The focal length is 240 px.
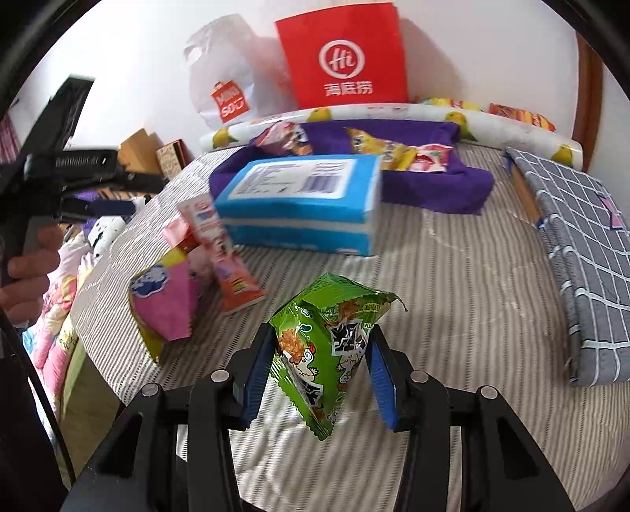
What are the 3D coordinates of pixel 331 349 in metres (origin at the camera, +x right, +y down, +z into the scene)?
(0.005, 0.033, 0.094)

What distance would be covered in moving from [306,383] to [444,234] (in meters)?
0.193

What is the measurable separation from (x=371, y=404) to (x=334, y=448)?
3.8 centimetres

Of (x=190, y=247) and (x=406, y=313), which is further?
(x=190, y=247)

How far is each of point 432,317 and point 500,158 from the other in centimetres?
34.3

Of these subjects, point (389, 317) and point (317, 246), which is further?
point (317, 246)

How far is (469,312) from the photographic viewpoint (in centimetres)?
15.9

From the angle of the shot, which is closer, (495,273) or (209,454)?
(209,454)

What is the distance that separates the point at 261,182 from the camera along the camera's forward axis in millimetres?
221

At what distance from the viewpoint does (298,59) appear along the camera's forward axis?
0.348 metres

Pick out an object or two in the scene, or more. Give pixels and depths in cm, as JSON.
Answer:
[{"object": "striped bed", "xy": [453, 315], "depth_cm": 16.1}, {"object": "blue box", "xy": [299, 205], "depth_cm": 19.1}, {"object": "green snack bag", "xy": [331, 343], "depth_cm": 9.4}, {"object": "pink bag", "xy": [163, 303], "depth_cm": 14.7}]

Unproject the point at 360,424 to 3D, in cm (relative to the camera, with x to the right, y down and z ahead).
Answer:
(2.5, 9.9, 12.9)

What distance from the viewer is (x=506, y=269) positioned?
17.4 cm

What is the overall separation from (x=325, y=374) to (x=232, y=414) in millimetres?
44

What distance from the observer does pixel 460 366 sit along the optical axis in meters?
0.137

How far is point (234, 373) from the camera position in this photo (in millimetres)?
79

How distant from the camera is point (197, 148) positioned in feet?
2.471

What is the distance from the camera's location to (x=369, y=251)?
0.206 meters
